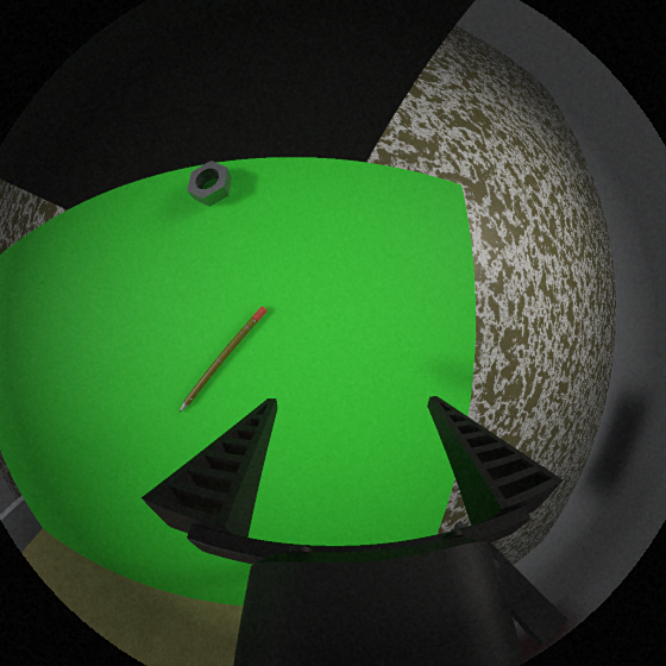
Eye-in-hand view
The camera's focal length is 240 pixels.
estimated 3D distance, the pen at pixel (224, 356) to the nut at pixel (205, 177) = 18.0 cm
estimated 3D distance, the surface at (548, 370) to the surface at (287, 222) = 200.5 cm
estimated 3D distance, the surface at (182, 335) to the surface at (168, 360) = 3.1 cm
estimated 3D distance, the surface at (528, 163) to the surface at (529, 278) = 109.6 cm
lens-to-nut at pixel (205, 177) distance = 17.7 cm
